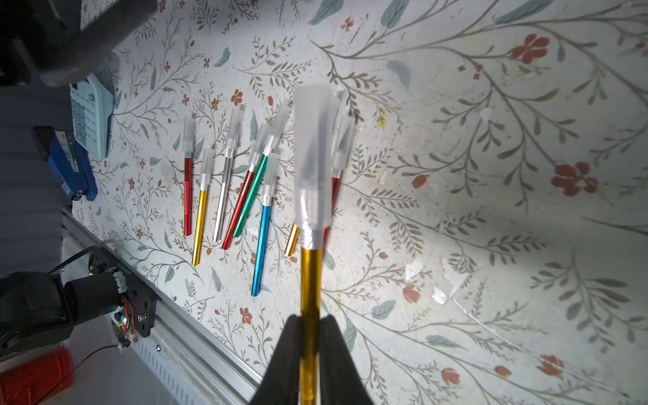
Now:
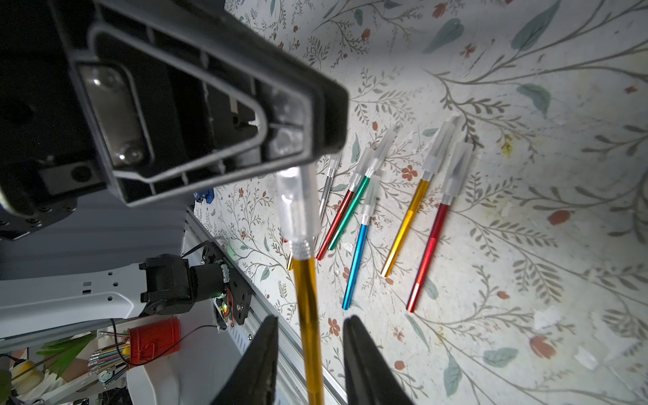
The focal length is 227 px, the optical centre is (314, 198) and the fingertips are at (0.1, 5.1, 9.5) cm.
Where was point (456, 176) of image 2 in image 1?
[342, 149]
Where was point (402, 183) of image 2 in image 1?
[298, 160]
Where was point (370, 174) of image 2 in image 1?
[267, 152]
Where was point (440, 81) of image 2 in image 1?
[326, 54]
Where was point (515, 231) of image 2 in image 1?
[390, 197]
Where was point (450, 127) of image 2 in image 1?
[335, 101]
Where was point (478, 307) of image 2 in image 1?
[366, 269]
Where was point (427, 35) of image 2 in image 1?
[312, 5]
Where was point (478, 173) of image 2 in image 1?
[360, 146]
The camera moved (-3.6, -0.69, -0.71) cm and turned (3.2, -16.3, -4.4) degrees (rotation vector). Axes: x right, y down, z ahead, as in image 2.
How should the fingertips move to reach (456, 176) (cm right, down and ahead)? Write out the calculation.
Match in image 1: (342, 149)
Lens distortion: small
With the camera's turn undone = (342, 149) rotated by (-3.2, 16.3, 4.4) degrees = (415, 164)
Parallax in x = 415 - 456 = -41 px
Pixels from centre = 415 - 314 = 101 px
Depth = (focal length × move right - pixels from centre × move ahead) / parallax = (227 × (-3.6) - 101 × (-0.71)) / (-41) = (-817.2 - (-71.71)) / (-41) = -745.49 / (-41) = 18.2 cm
Right of the camera = (x - centre x) × depth / focal length = (456 - 314) × 18.2 / 227 = 11.4 cm
Down from the camera = (y - centre y) × depth / focal length = (176 - 198) × 18.2 / 227 = -1.8 cm
From the fingertips = (right, down, depth) - fingertips = (11.4, -1.8, 18.2) - (0.1, 5.1, 9.5) = (11.3, -6.9, 8.7) cm
Is that point where the fingertips would close? no
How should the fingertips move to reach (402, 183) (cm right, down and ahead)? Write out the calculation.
Match in image 1: (298, 160)
Lens distortion: small
With the camera's turn undone = (298, 160) rotated by (-3.2, 16.3, 4.4) degrees = (366, 174)
Parallax in x = 366 - 402 = -36 px
Pixels from centre = 366 - 314 = 52 px
Depth = (focal length × move right - pixels from centre × move ahead) / parallax = (227 × (-3.6) - 52 × (-0.71)) / (-36) = (-817.2 - (-36.92)) / (-36) = -780.28 / (-36) = 21.7 cm
Right of the camera = (x - centre x) × depth / focal length = (402 - 314) × 21.7 / 227 = 8.4 cm
Down from the camera = (y - centre y) × depth / focal length = (183 - 198) × 21.7 / 227 = -1.4 cm
From the fingertips = (right, down, depth) - fingertips = (8.4, -1.4, 21.7) - (0.1, 5.1, 9.5) = (8.3, -6.5, 12.2) cm
Is that point where the fingertips would close? no
